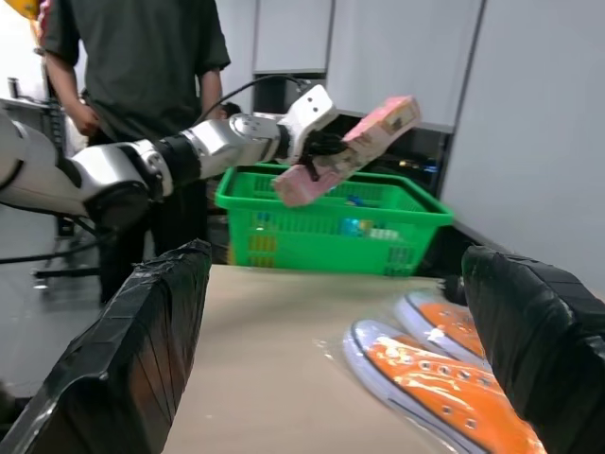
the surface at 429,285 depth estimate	64.8 cm
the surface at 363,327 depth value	44.4 cm
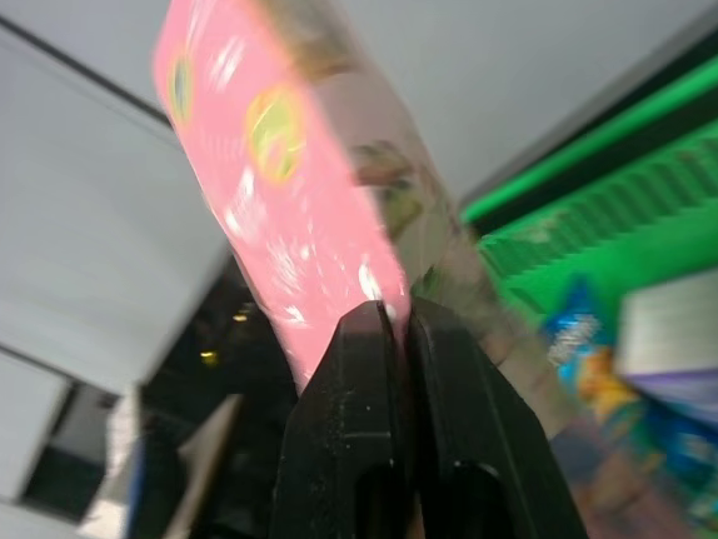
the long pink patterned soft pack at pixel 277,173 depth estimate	12.0 cm
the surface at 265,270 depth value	13.5 cm
